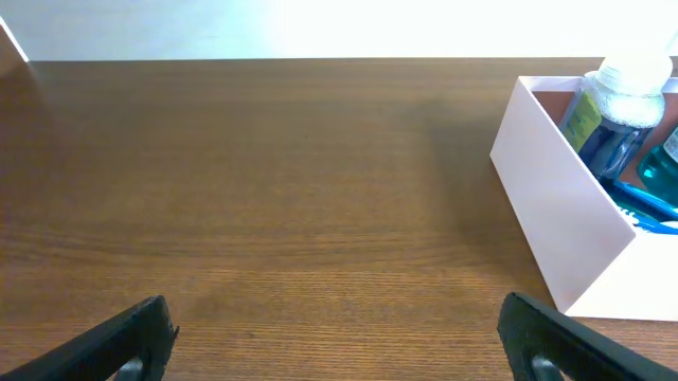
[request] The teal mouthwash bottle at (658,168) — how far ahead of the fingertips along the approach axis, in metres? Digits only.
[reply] 0.237
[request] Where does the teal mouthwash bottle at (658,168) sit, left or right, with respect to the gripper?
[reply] right
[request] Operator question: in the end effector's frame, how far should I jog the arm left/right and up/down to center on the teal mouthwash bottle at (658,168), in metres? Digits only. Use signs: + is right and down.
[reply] 0.308, 0.053
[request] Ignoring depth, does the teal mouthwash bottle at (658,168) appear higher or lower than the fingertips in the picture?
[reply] higher
